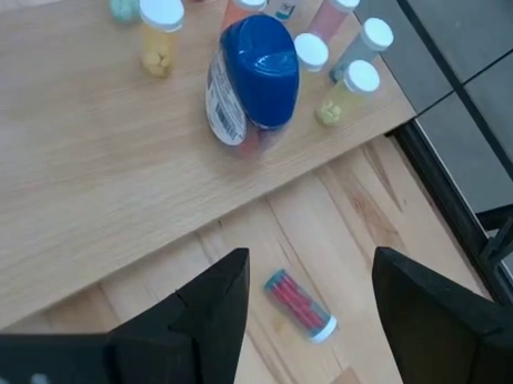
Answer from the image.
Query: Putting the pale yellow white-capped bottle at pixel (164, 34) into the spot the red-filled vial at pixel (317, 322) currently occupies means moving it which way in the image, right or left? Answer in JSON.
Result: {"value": "right"}
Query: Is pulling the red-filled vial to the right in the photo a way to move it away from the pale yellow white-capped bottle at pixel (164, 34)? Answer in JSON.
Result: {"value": "yes"}
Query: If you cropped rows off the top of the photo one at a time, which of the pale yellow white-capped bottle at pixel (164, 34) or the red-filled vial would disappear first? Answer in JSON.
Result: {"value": "the pale yellow white-capped bottle"}
